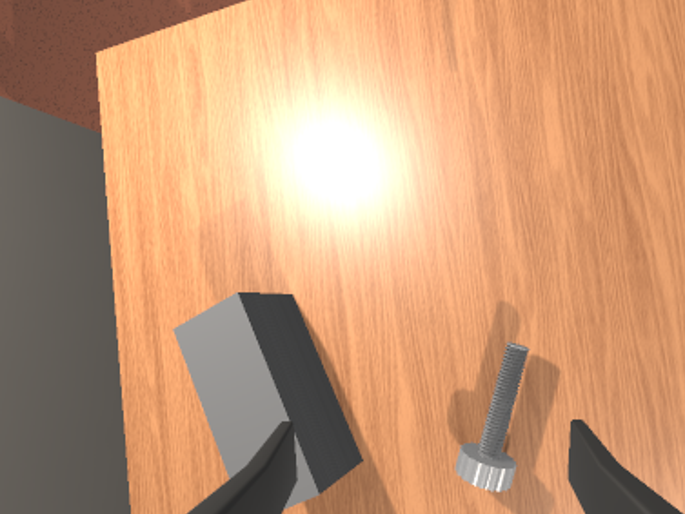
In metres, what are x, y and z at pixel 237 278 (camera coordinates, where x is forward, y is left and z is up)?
(0.420, 0.084, -0.020)

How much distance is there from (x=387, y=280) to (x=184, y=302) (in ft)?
0.617

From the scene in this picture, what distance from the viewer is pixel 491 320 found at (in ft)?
1.060

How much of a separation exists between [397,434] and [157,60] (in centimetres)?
38.9

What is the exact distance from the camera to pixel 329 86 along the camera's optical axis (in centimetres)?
39.8

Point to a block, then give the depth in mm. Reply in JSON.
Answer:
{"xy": [266, 385], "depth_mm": 319}

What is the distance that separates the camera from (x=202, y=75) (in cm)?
45.5

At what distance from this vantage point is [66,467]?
587mm

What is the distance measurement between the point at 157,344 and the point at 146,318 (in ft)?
0.084

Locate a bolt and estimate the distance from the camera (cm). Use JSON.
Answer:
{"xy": [487, 456], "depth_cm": 29.0}

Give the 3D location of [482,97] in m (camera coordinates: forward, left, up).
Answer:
(0.342, -0.102, 0.115)

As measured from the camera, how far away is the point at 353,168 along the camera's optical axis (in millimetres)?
382

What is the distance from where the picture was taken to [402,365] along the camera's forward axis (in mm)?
349

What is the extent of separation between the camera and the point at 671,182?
0.920 feet

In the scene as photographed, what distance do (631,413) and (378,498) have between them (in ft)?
0.628

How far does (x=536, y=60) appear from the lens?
1.073ft
